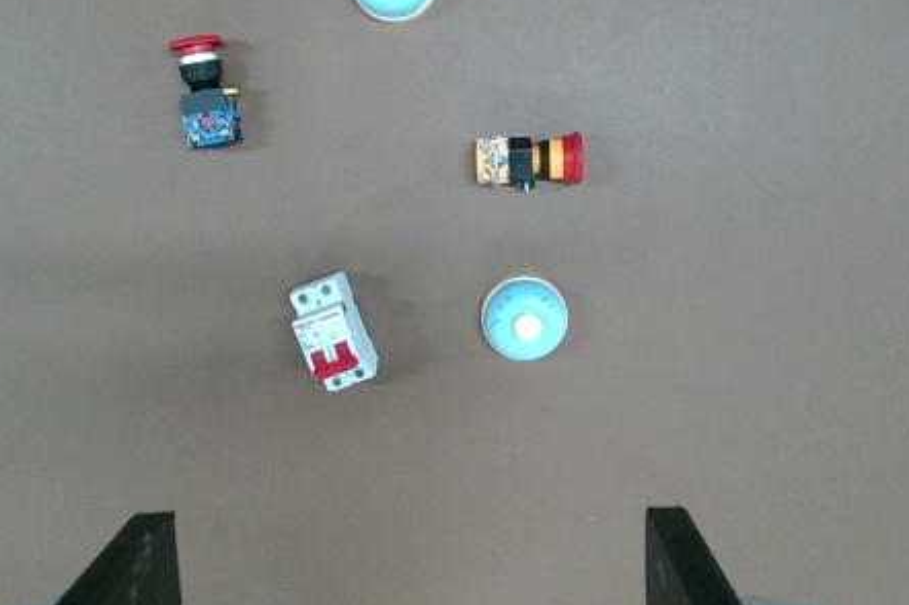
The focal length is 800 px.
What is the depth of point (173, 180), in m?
0.60
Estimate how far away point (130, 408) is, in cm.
61.3
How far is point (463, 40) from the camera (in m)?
0.58
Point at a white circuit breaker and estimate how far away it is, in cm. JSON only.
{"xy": [338, 348], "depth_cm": 54.1}
